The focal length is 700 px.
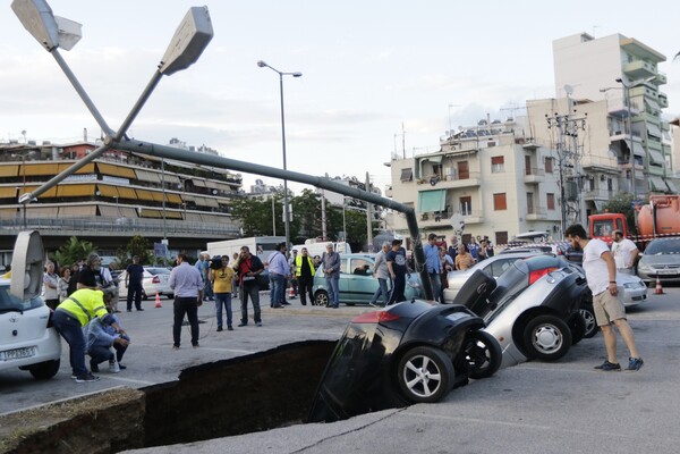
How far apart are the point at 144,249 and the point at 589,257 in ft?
210

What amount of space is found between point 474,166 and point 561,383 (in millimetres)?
59072

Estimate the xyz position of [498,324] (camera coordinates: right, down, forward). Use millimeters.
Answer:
(1978, 1212, 8773)

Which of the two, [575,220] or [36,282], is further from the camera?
[575,220]

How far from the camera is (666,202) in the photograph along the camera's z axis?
94.7 ft

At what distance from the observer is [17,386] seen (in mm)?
9648

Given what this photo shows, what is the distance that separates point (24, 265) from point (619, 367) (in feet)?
21.0

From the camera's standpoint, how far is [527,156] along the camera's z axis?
64.8 m

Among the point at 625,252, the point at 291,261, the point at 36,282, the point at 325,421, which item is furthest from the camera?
the point at 291,261

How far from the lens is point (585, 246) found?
8.05 metres

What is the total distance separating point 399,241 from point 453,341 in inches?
339

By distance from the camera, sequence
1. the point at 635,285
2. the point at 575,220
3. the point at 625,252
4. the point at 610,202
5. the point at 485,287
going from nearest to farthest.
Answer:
the point at 485,287
the point at 635,285
the point at 625,252
the point at 575,220
the point at 610,202

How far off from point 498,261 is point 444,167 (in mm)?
51887

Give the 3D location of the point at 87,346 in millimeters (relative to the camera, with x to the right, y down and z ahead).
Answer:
(-3658, 1734, 10172)

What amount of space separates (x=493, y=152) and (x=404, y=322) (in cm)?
5944

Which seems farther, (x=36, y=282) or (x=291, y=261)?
(x=291, y=261)

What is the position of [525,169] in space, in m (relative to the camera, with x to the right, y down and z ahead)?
(16.96, -5.24, 64.19)

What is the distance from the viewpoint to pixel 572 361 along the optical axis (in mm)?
8727

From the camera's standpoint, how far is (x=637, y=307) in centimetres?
1503

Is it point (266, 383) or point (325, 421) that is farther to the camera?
point (266, 383)

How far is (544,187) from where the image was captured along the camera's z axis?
213 feet

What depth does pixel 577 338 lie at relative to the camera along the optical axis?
941 centimetres

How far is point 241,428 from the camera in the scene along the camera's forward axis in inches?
417
